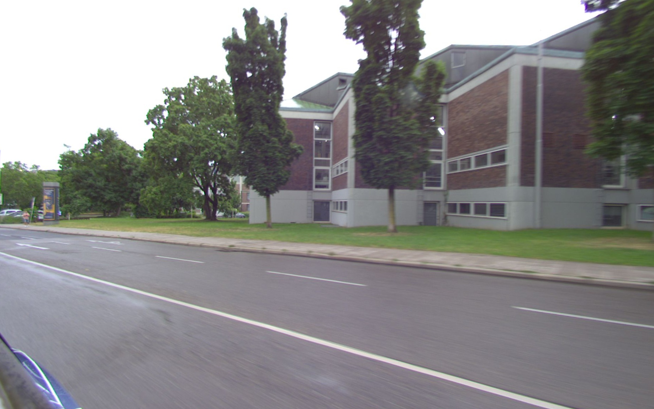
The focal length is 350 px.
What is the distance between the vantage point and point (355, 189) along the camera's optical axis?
960 inches

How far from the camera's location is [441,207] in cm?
2526

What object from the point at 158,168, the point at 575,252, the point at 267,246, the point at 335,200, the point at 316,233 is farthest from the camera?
the point at 158,168

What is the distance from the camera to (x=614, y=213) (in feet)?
66.4

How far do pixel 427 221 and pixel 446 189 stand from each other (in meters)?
2.61

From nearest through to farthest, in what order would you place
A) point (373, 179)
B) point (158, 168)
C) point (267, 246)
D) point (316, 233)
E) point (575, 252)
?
point (575, 252)
point (267, 246)
point (373, 179)
point (316, 233)
point (158, 168)

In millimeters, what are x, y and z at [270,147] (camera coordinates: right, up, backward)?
(-3595, 3562, -22710)

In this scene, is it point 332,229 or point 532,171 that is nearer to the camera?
point 532,171

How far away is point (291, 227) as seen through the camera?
91.7ft

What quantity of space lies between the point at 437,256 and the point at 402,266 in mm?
1840

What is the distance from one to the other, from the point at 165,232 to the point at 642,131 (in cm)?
2632

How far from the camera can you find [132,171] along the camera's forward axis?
2090 inches

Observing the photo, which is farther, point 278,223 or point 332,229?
point 278,223

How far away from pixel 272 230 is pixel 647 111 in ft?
66.9

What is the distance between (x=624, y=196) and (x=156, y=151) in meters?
37.1

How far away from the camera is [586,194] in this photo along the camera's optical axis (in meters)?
18.9

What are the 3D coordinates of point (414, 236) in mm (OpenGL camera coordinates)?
(4501, -1595, -18263)

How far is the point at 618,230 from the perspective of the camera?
18.0 meters

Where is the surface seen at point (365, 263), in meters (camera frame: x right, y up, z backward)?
(1.23, -1.82, -11.22)

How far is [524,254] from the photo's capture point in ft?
36.6

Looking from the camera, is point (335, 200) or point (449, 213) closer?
point (449, 213)

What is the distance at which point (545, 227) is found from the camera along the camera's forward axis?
1857 cm

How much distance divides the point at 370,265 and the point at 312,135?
70.4 ft
